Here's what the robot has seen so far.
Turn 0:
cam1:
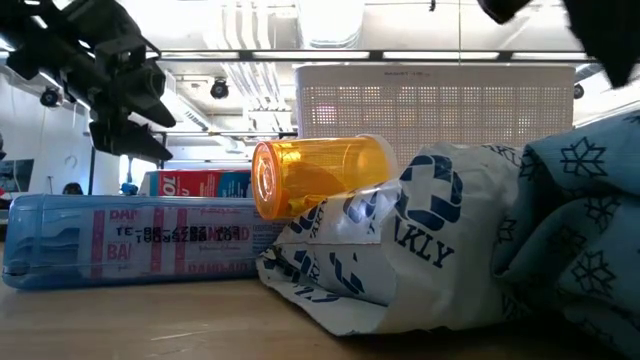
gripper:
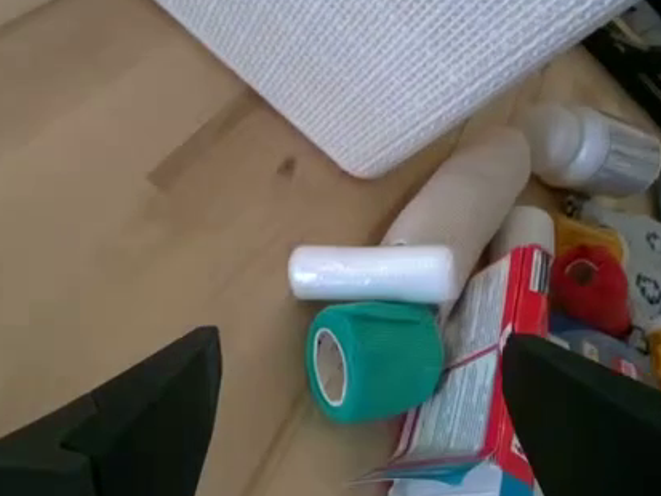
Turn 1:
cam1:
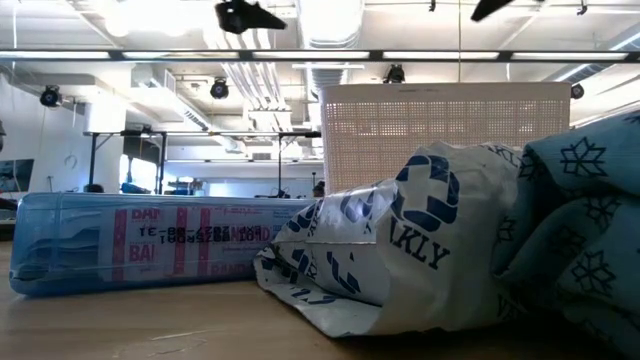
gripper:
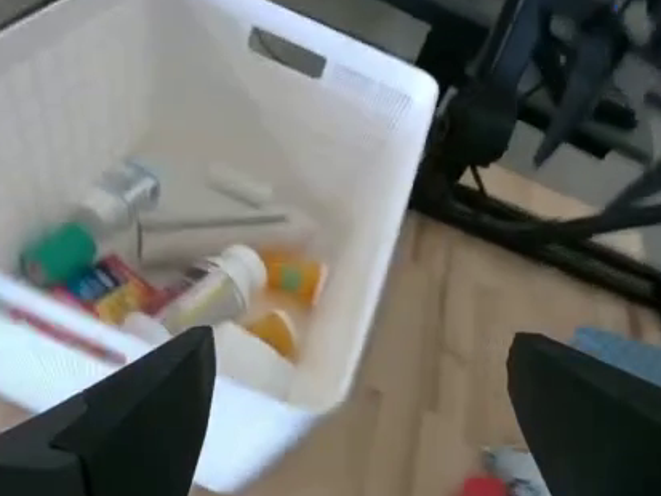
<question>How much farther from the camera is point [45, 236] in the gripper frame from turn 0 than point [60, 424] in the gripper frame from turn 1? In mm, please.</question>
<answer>143</answer>
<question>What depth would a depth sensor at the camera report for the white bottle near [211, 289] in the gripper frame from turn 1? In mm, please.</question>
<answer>434</answer>
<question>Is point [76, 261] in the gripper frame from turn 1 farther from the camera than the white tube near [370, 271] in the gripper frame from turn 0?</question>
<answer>yes</answer>
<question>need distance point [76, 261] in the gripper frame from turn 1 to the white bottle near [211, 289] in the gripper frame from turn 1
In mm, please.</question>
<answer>121</answer>
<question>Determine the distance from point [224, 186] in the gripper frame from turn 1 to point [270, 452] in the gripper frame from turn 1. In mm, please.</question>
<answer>354</answer>
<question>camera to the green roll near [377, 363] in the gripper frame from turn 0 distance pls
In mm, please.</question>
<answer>217</answer>
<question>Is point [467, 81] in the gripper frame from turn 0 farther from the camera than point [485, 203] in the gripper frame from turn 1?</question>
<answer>no</answer>
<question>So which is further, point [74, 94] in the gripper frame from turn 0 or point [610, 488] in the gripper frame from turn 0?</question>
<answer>point [74, 94] in the gripper frame from turn 0</answer>
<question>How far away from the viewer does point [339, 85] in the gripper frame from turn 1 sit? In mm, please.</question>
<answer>482</answer>
